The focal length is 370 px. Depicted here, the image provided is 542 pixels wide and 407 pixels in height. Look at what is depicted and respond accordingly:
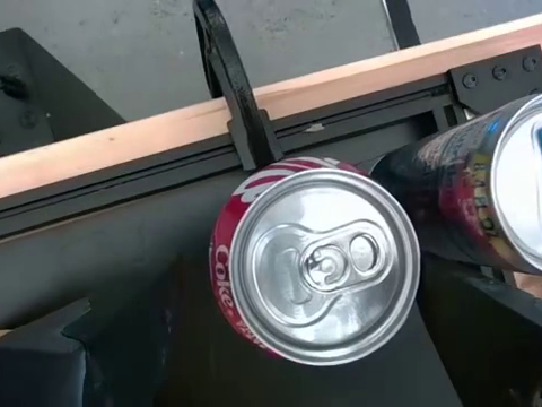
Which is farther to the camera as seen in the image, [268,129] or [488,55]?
[488,55]

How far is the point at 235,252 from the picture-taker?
0.311 feet

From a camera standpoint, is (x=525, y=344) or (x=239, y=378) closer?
(x=525, y=344)

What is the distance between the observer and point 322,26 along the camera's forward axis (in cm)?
105.8

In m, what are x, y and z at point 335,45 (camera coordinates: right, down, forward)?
(0.187, -0.456, 1.061)

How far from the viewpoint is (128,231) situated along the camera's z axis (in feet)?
0.692

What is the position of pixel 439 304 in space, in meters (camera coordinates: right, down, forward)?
(0.043, 0.026, 0.094)

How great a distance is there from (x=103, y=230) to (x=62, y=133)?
353 mm

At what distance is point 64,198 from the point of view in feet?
0.646

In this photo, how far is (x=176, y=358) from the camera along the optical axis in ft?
0.696

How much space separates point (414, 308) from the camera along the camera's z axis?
0.229 metres

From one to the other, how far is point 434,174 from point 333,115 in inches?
4.00

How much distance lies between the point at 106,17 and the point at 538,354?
119.8 centimetres

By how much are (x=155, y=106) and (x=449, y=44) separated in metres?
0.910

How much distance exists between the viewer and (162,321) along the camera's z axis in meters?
0.092

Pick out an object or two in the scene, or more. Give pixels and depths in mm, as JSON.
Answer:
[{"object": "red soda can", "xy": [326, 266], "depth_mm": 95}]

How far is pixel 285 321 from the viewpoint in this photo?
0.093 m

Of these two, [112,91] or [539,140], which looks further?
[112,91]
